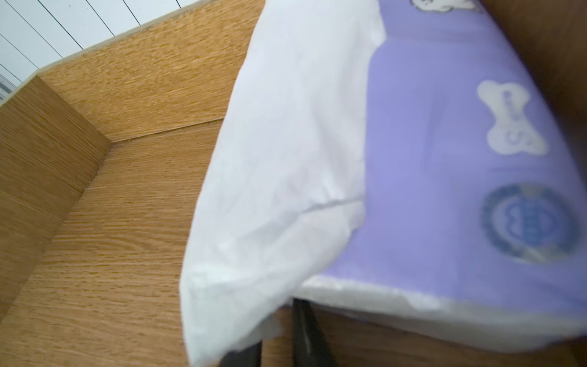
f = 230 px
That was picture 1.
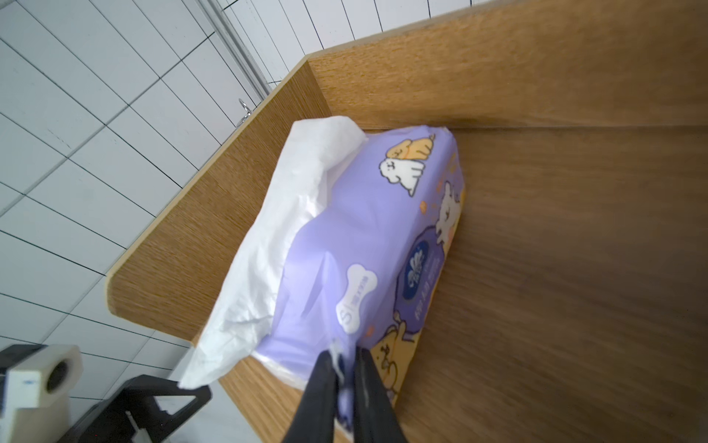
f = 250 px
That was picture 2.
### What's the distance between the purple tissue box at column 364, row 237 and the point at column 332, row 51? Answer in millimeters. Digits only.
197

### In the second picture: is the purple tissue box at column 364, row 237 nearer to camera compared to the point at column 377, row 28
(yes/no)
Yes

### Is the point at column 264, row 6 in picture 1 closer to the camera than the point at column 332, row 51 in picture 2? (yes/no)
Yes

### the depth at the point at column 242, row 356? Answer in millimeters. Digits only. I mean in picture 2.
112

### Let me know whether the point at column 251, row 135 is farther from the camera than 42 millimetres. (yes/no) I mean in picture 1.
Yes

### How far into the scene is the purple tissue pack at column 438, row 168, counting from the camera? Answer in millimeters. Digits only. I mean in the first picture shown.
67

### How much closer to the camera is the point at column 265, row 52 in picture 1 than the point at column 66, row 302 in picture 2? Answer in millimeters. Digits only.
371

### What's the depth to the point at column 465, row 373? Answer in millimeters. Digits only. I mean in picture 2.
118

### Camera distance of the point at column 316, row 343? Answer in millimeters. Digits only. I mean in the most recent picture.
92

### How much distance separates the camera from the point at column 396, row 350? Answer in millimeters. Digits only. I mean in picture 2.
108

